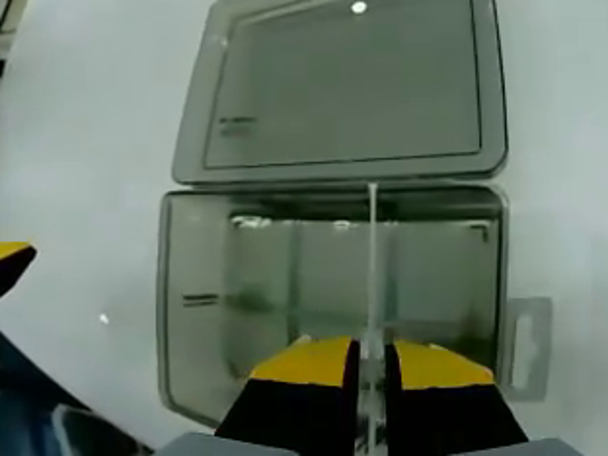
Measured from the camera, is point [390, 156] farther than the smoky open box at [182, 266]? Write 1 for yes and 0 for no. 0
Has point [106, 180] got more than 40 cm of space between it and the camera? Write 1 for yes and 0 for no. 0
